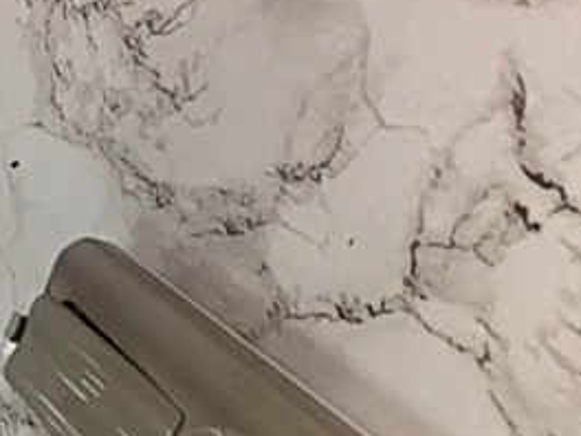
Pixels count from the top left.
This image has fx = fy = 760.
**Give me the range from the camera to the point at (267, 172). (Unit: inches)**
Somewhere near 6.7 inches.

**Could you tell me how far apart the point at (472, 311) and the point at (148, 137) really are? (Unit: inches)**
Around 4.4 inches, point to point.

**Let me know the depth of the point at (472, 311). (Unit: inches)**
It's about 5.0 inches away.

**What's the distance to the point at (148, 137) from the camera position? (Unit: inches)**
I'd say 8.1 inches.

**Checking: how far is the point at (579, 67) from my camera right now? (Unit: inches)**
About 4.9 inches.

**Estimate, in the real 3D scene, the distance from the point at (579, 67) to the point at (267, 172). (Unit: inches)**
It comes to 2.9 inches.

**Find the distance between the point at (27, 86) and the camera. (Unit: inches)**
It's roughly 10.8 inches from the lens.

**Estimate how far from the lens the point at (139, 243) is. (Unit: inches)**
Its depth is about 7.8 inches.

